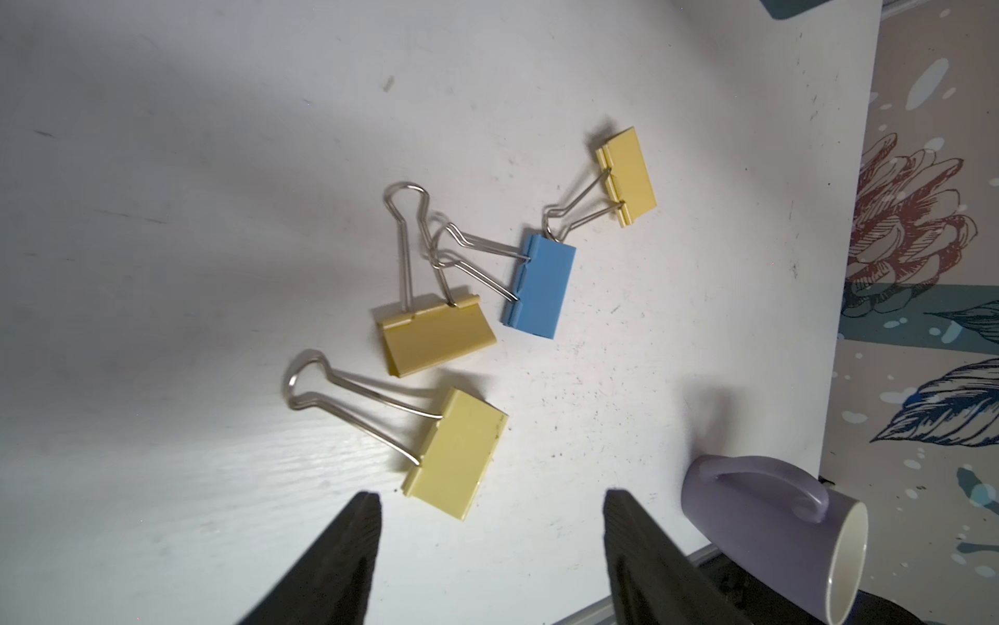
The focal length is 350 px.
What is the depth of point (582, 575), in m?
0.253
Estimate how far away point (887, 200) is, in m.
0.543
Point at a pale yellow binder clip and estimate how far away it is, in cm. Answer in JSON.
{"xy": [452, 459], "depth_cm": 16.8}
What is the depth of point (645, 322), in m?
0.270
